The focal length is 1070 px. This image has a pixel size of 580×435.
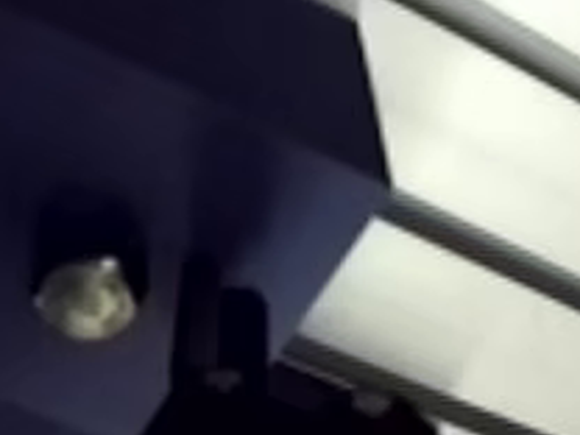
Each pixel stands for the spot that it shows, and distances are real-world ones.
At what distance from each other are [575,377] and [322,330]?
0.075m

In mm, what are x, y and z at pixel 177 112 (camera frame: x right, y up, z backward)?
(-18, 16, -166)

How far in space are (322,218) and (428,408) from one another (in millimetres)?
140

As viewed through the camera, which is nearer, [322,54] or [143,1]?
[143,1]

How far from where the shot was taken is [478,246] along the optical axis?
27.2cm

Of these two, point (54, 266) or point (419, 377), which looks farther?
point (419, 377)

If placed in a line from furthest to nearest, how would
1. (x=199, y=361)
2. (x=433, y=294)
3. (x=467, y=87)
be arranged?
(x=433, y=294), (x=467, y=87), (x=199, y=361)

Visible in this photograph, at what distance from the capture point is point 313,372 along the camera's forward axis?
28.7 cm

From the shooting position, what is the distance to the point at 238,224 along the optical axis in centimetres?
17.8

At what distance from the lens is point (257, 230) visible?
178 millimetres

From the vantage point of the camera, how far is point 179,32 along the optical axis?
0.180 metres

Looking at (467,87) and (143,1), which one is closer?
(143,1)

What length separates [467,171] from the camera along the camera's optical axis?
0.253 meters

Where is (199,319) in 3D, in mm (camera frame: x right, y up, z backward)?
(-13, -15, -159)

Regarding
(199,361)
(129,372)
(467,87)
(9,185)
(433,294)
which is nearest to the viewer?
(199,361)

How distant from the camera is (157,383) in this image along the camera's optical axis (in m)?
0.196

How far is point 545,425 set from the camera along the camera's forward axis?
0.300 m

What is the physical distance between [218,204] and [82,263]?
0.025m

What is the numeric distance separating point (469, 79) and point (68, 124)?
10.7cm

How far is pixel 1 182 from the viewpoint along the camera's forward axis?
0.562 ft

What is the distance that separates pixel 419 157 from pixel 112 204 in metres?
0.097

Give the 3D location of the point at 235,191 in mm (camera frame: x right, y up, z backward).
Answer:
(-9, 4, -174)
